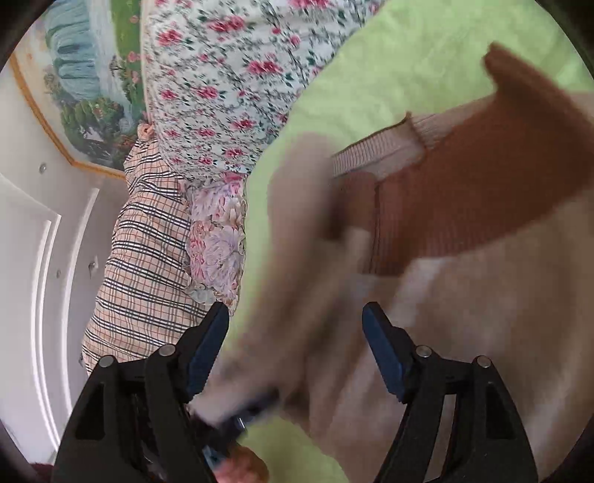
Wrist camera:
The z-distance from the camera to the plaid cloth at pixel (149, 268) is 65.4 centimetres.
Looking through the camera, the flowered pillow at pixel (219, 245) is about 66.7 centimetres away.
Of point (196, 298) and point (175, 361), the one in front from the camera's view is point (175, 361).
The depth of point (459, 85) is 10.8 centimetres.
